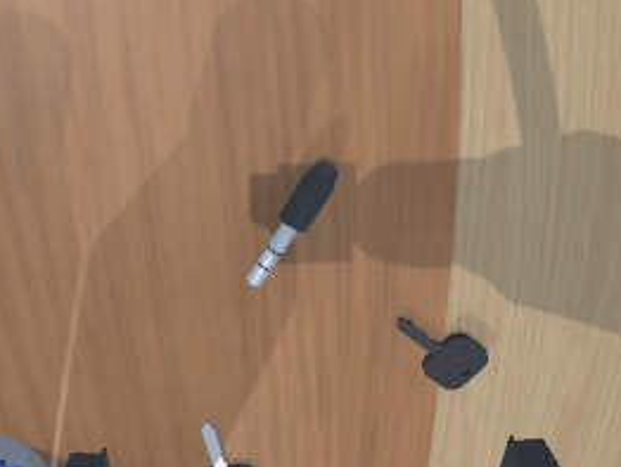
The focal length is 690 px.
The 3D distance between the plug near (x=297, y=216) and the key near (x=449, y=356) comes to 10.3 cm.
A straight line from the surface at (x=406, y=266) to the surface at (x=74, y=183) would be 13.4 cm long.
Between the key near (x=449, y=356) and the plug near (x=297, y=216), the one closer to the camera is the plug.
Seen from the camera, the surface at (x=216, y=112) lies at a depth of 23.7 cm.
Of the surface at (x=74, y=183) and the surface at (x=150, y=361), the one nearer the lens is the surface at (x=74, y=183).
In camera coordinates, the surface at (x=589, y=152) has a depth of 26.4 cm.
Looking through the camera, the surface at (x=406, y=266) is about 27.6 cm away.
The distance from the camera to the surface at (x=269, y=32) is 22.6 cm.
